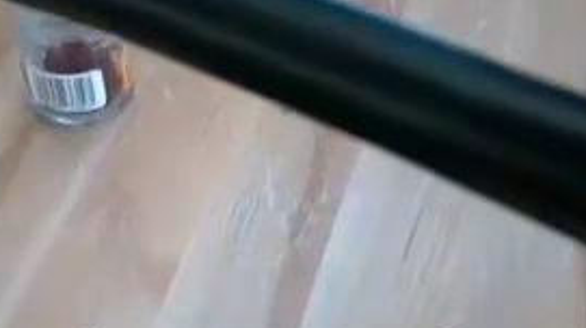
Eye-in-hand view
[request] What's the additional depth of point (228,115) compared with point (31,251), in millimeters?
[reply] 50mm.
[request] What's the additional depth of point (323,173) compared with point (27,255), in millimeters?
[reply] 38mm.
[request] Point (314,219) — depth, in millimeters?
[reply] 247mm.
[request] Point (314,219) and point (27,255): distance, in millimeters?
[reply] 99mm.
[request] How far from the camera would you say point (154,225) is, in millimeters?
[reply] 237mm.
